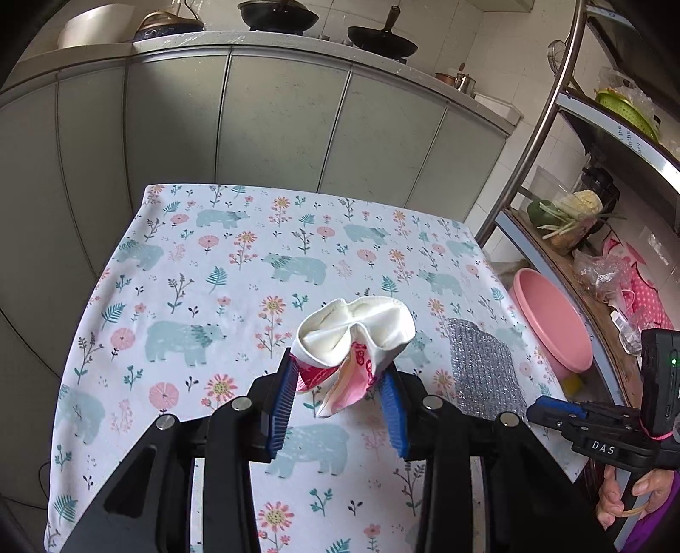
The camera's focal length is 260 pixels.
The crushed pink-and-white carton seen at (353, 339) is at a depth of 10 cm.
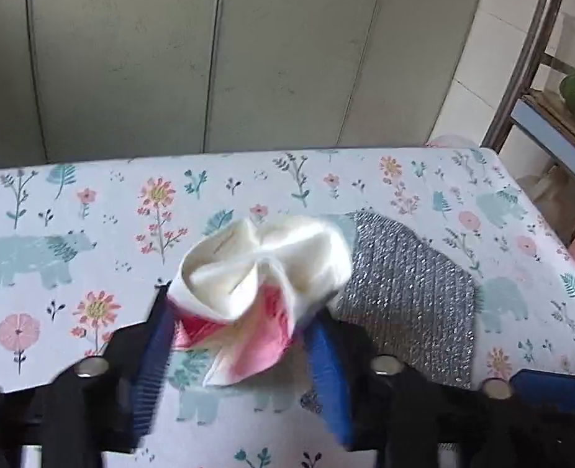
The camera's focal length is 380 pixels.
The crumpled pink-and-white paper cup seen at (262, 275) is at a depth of 11 cm.
